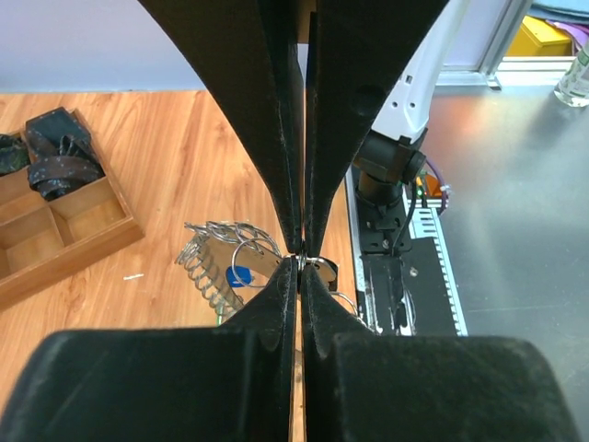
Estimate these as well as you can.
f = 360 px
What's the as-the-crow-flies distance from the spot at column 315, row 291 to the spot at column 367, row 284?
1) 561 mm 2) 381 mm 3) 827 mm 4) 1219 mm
2

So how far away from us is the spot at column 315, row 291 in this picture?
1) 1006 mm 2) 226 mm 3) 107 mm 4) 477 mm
3

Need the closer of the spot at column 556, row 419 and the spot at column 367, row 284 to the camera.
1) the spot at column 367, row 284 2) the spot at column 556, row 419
2

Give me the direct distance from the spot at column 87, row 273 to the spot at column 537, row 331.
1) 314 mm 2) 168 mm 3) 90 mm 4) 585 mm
4

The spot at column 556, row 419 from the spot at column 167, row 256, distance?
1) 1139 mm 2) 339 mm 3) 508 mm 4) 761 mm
3

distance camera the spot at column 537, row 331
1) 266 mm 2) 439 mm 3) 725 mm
2

